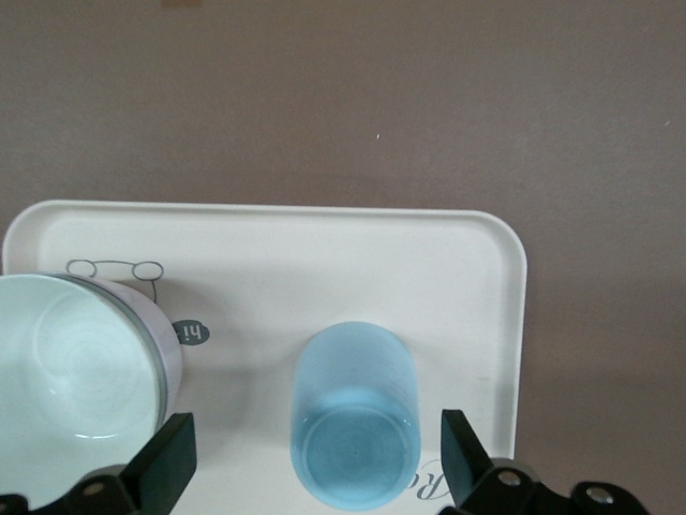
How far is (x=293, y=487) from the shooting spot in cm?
26.2

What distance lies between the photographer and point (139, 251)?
24.9 cm

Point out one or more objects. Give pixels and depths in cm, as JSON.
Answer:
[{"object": "white bowl", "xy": [76, 369], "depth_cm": 24.1}, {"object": "light blue cup", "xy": [355, 413], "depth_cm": 16.2}, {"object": "tray", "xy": [321, 248], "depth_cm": 24.9}]

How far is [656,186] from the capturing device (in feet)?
0.811

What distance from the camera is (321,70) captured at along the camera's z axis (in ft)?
0.791

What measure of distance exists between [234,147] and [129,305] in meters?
0.106

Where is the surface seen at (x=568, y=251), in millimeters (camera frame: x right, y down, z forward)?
(135, -6, 251)

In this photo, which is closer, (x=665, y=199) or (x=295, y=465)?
(x=295, y=465)

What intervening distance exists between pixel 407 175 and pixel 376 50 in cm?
7.4

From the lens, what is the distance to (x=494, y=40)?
9.42 inches

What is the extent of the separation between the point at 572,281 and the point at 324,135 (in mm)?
174

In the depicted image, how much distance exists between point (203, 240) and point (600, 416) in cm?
27.0

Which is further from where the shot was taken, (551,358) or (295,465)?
(551,358)

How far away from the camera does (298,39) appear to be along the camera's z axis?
24.0cm

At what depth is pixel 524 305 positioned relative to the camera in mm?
253

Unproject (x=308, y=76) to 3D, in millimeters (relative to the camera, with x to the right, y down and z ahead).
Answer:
(-22, -108, 241)

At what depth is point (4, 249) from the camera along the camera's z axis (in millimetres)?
241
